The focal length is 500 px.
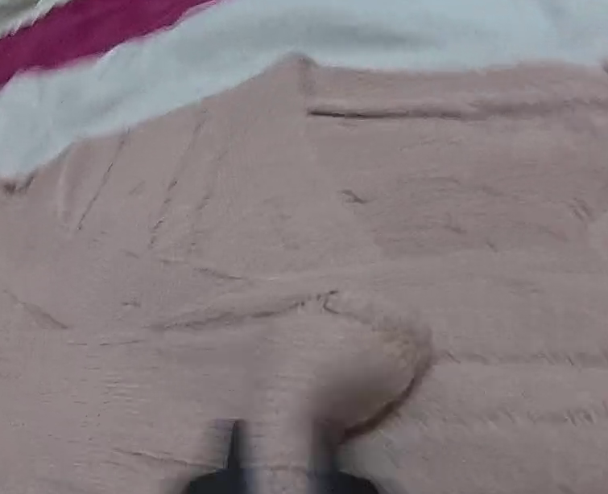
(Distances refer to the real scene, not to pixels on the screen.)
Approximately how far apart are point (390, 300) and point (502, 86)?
11.0 centimetres

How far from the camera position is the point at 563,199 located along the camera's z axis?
153mm

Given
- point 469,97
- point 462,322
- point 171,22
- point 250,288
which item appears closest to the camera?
point 462,322

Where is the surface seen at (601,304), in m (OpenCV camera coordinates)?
(0.090, 0.014, 0.129)

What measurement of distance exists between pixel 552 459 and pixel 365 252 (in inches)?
3.51

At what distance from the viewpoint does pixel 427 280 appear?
153 millimetres

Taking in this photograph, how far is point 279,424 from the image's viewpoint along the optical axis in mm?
119

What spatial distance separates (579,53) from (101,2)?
42.3cm

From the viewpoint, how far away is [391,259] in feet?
0.528

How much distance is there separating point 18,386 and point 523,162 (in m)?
0.207

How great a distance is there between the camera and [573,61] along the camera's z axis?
18.6cm

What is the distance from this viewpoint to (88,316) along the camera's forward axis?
0.578ft

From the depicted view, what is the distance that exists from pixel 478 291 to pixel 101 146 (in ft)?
0.649

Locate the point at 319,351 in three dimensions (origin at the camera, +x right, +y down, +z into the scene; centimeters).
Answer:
(0.4, 2.8, 12.8)

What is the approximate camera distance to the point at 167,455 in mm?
130

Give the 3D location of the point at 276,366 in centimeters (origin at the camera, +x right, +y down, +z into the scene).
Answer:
(-0.7, 3.2, 13.1)

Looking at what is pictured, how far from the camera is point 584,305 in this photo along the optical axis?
13.1 centimetres

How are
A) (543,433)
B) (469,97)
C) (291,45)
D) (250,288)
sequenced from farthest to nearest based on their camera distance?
(291,45), (469,97), (250,288), (543,433)

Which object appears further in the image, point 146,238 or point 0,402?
point 146,238

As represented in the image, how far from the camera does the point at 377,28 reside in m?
0.232

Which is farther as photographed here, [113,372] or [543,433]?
[113,372]

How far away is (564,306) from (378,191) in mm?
79
